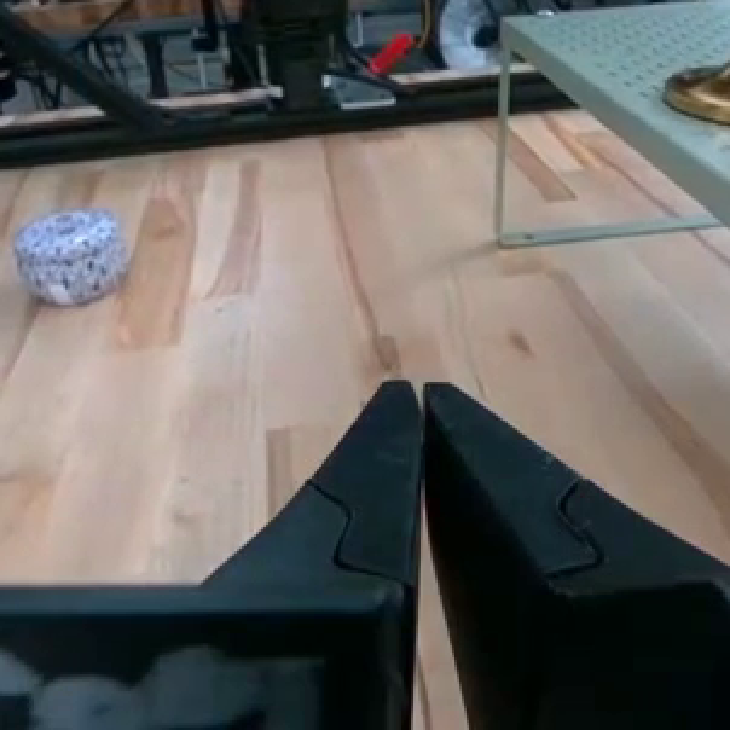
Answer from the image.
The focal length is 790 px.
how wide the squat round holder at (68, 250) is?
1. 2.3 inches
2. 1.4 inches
1
